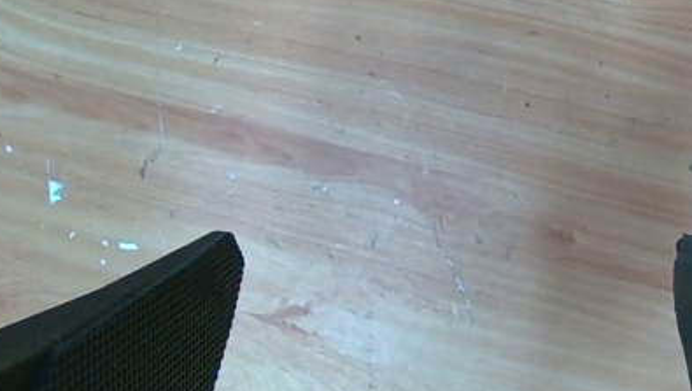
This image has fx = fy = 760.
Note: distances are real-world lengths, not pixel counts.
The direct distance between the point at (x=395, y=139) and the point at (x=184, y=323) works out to 168mm.
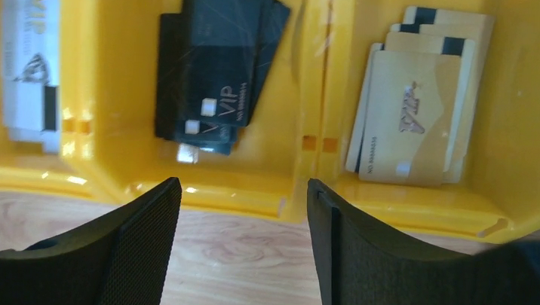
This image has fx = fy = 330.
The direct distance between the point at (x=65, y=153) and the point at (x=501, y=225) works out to 238mm.
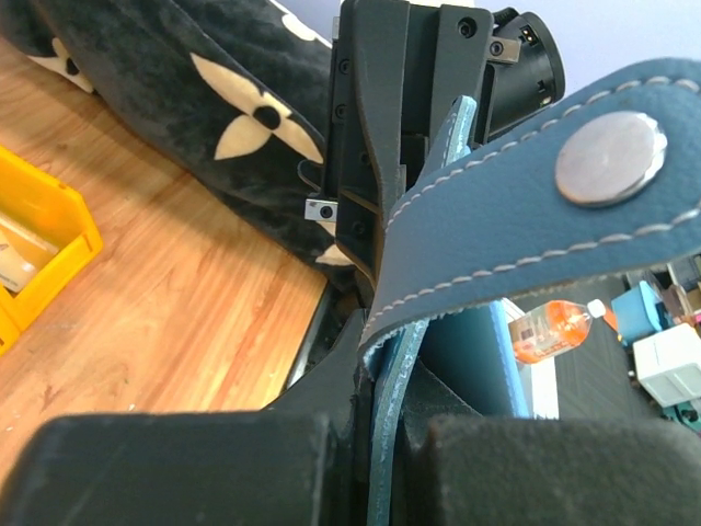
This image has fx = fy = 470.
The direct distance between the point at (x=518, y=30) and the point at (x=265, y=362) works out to 465mm.
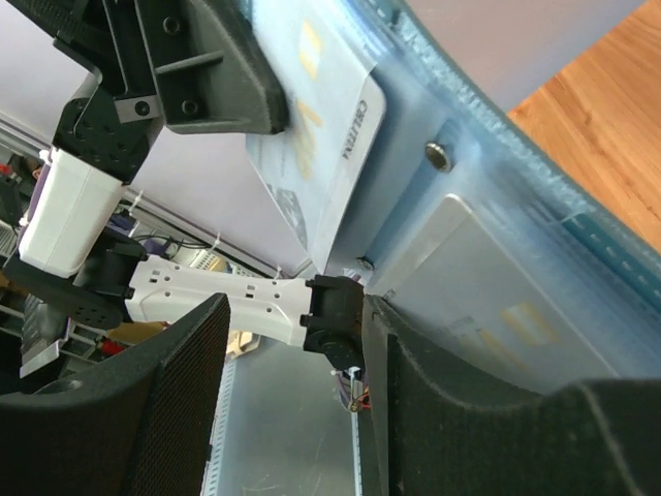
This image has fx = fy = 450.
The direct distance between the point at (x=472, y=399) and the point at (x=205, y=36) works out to 137mm.
